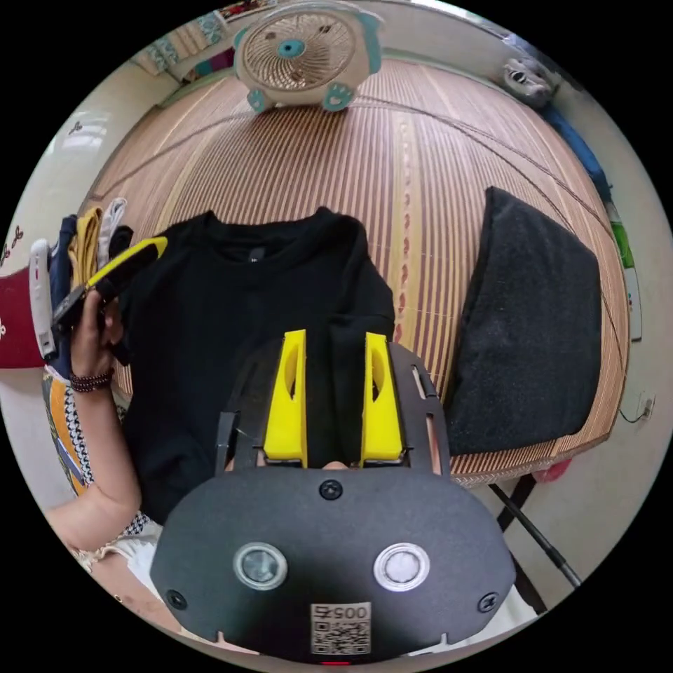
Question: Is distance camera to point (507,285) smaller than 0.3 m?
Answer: Yes.

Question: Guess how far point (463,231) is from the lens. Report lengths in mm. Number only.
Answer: 238

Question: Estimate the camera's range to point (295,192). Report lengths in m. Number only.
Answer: 0.259

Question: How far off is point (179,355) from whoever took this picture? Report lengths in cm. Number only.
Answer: 26.7

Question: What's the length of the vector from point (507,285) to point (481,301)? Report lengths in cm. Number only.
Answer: 5.0

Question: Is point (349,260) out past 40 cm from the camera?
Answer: No.

